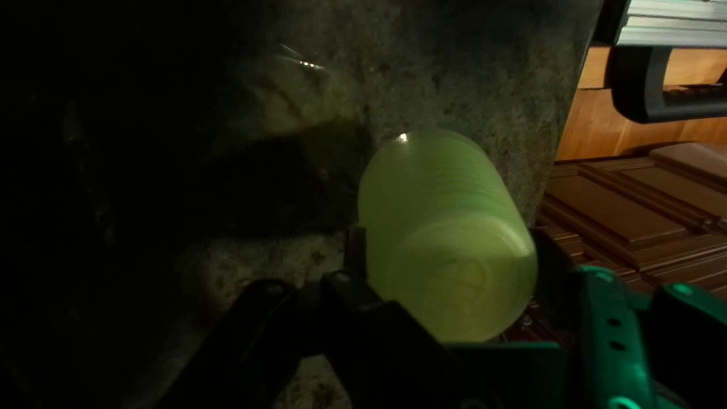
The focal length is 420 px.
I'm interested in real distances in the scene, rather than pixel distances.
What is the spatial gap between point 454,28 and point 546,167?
0.507 feet

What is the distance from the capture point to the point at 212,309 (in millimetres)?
283

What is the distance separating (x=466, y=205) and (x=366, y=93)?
0.14 meters

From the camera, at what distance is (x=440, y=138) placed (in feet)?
0.58

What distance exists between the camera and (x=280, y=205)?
26.8 cm

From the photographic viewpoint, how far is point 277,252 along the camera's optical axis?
282 mm

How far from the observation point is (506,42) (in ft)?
0.92

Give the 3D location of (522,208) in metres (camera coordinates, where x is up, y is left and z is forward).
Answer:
(-0.002, -0.137, 0.364)

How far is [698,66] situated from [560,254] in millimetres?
401

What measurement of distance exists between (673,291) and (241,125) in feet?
0.68

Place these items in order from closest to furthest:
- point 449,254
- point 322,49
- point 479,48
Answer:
point 449,254, point 322,49, point 479,48

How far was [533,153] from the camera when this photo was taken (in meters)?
0.34

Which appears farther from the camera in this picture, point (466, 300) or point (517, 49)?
point (517, 49)

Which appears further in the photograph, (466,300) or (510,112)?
(510,112)

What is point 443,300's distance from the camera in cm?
14.4

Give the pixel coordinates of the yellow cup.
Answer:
[442, 204]

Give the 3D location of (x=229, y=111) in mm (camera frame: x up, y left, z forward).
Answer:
(52, 75, 229)

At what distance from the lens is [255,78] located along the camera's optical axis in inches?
8.91
